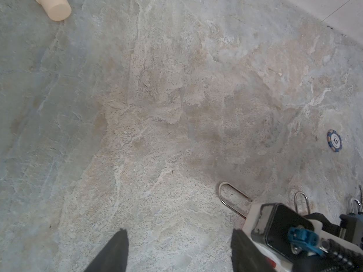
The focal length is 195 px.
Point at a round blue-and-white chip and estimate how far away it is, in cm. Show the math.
Pixel: (335, 140)
Edges: (327, 132), (341, 149)
Apparent size = √((341 − 327)² + (149 − 132)²) = 22 px
True size ≈ 4.2 cm
Depth = focal length × true size / apparent size = 195 × 4.2 / 22 = 37.2 cm
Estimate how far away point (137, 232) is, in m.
0.209
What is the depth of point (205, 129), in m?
0.271
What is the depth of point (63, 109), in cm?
20.7
